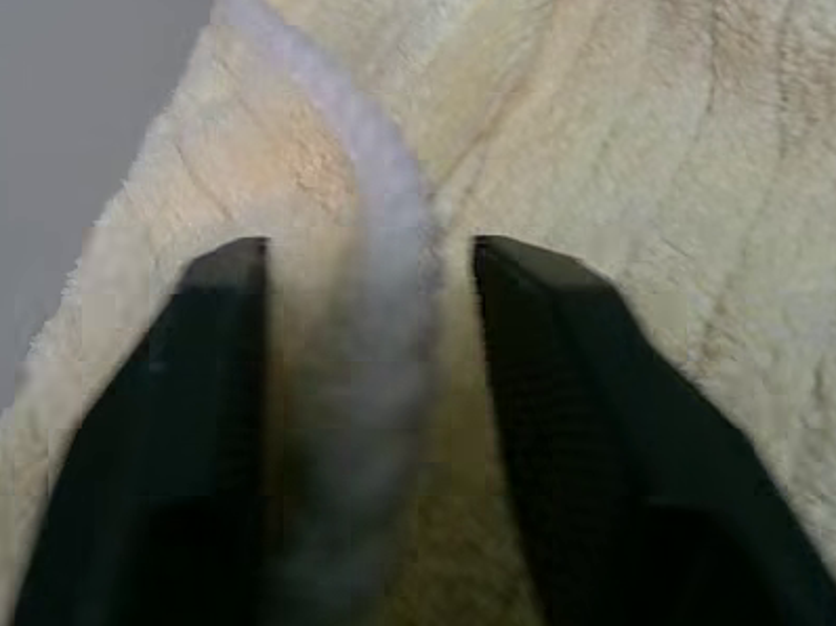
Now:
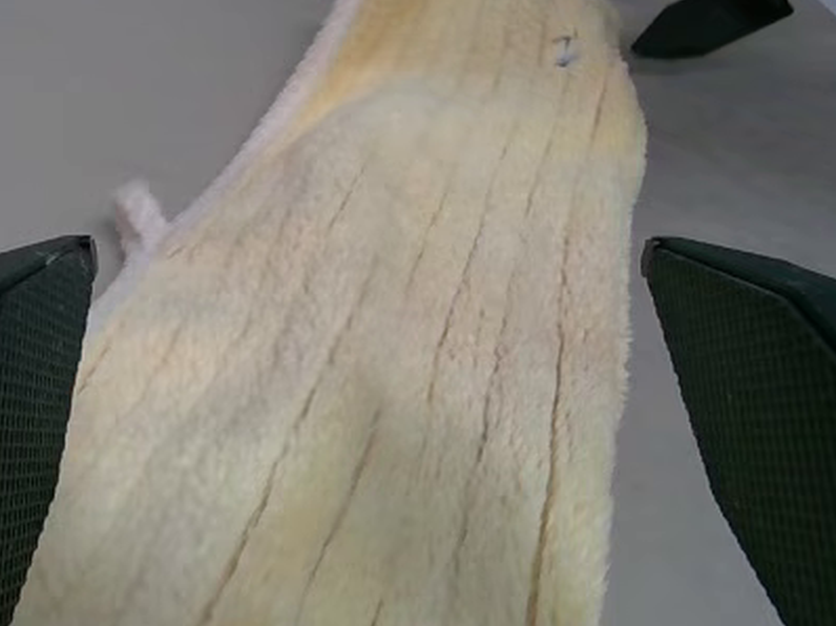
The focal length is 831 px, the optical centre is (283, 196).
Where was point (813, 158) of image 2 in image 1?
out of view
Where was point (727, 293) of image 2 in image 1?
on the gripper
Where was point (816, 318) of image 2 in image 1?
on the gripper
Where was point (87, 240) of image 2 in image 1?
on the gripper
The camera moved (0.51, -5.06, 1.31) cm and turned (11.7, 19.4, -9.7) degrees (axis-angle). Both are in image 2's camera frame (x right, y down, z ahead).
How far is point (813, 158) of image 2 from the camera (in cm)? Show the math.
Same point in image 1: out of view, so can't triangulate
Depth ~ 29.0 cm
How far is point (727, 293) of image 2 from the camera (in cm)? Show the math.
Same point in image 1: it moves with the camera, so can't triangulate
Depth ~ 8.6 cm
